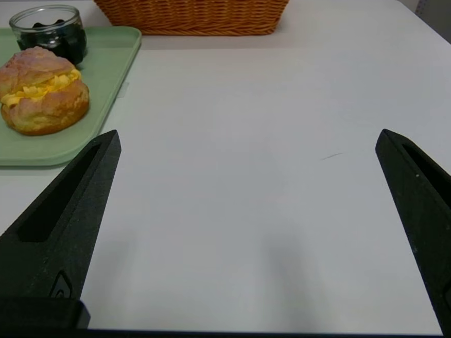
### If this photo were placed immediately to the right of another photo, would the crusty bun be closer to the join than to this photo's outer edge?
yes

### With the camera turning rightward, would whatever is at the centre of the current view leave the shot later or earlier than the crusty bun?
later

